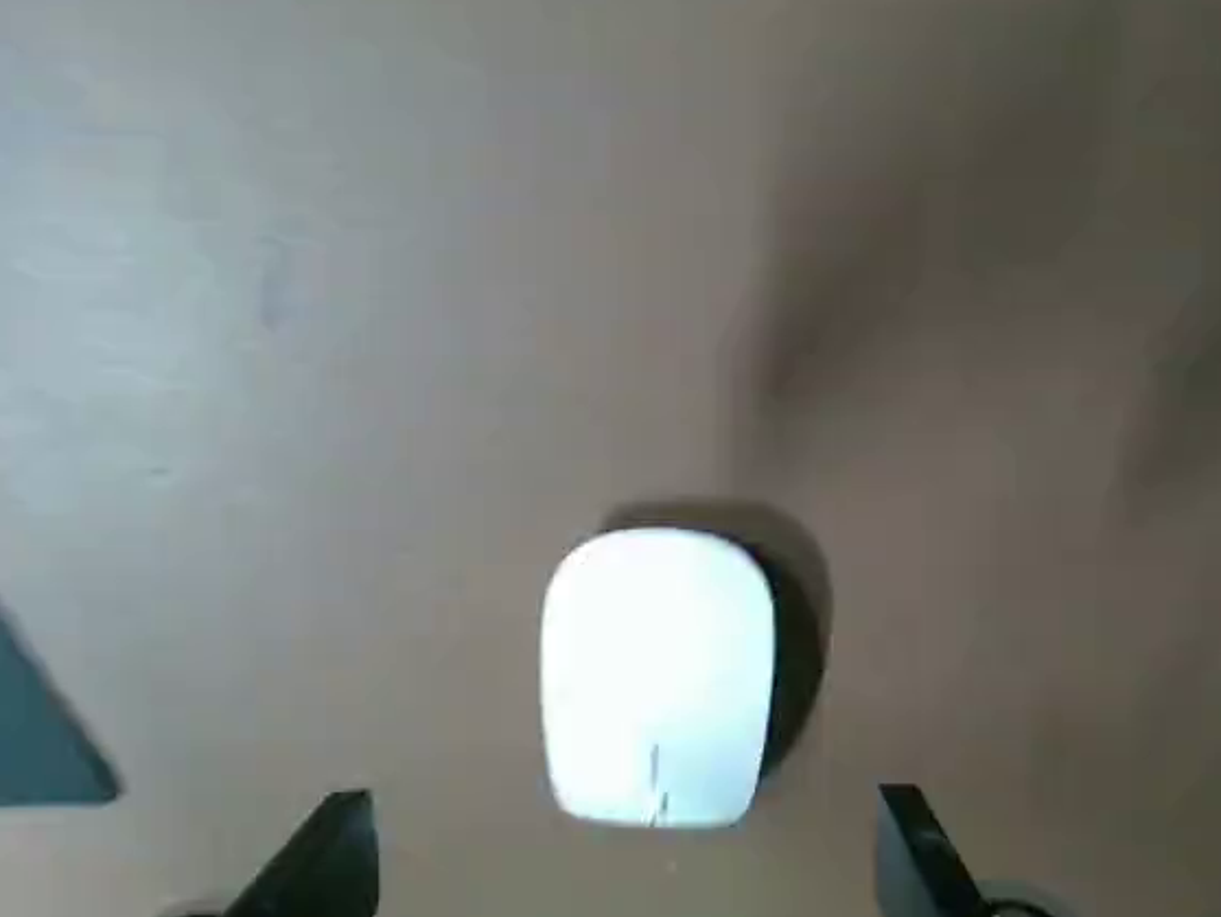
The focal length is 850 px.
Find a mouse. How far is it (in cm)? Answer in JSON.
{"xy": [659, 637], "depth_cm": 20.7}
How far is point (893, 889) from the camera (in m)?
0.126
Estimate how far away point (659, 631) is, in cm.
20.6
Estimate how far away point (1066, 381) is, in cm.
18.3
